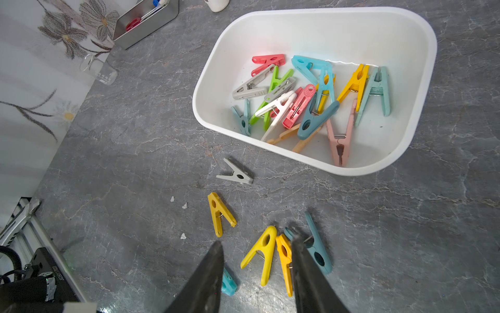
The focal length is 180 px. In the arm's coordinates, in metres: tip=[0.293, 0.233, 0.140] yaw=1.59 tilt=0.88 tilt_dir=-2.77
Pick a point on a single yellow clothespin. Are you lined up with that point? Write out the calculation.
Single yellow clothespin: pixel (220, 214)
Spot straight below the gripper: (295, 236)
Gap right in the picture ≈ -0.105 m
Gap up in the picture ≈ 0.023 m
Picture right, in the arm's axes = (cos(yaw), sin(yaw)) = (cos(1.59), sin(1.59)) = (-0.019, 1.000)
Picture up, in the arm's axes = (-sin(yaw), cos(yaw)) = (-1.000, -0.019)
Move = gap right × picture right + gap up × picture up = -0.105 × (-0.019, 1.000) + 0.023 × (-1.000, -0.019) = (-0.021, -0.105) m
Target = tip + move = (0.293, 0.233) + (-0.021, -0.105) = (0.272, 0.128) m
Length of the move = √((-0.021)² + (-0.105)²) = 0.107 m
Lined up (within 0.02 m)? 0.107 ≥ 0.02, so no
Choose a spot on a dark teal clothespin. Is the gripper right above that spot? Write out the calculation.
Dark teal clothespin: pixel (317, 249)
Spot straight below the gripper: (295, 236)
Gap right in the picture ≈ 0.023 m
Gap up in the picture ≈ -0.010 m
Picture right, in the arm's axes = (cos(yaw), sin(yaw)) = (cos(1.59), sin(1.59)) = (-0.019, 1.000)
Picture up, in the arm's axes = (-sin(yaw), cos(yaw)) = (-1.000, -0.019)
Move = gap right × picture right + gap up × picture up = 0.023 × (-0.019, 1.000) + (-0.010) × (-1.000, -0.019) = (0.010, 0.023) m
Target = tip + move = (0.293, 0.233) + (0.010, 0.023) = (0.303, 0.256) m
Length of the move = √(0.010² + 0.023²) = 0.025 m
Lined up (within 0.02 m)? 0.025 ≥ 0.02, so no
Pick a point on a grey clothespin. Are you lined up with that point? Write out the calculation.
Grey clothespin: pixel (237, 176)
Spot straight below the gripper: (295, 236)
Gap right in the picture ≈ -0.075 m
Gap up in the picture ≈ 0.069 m
Picture right, in the arm's axes = (cos(yaw), sin(yaw)) = (cos(1.59), sin(1.59)) = (-0.019, 1.000)
Picture up, in the arm's axes = (-sin(yaw), cos(yaw)) = (-1.000, -0.019)
Move = gap right × picture right + gap up × picture up = -0.075 × (-0.019, 1.000) + 0.069 × (-1.000, -0.019) = (-0.068, -0.076) m
Target = tip + move = (0.293, 0.233) + (-0.068, -0.076) = (0.225, 0.157) m
Length of the move = √((-0.068)² + (-0.076)²) = 0.102 m
Lined up (within 0.02 m)? 0.102 ≥ 0.02, so no
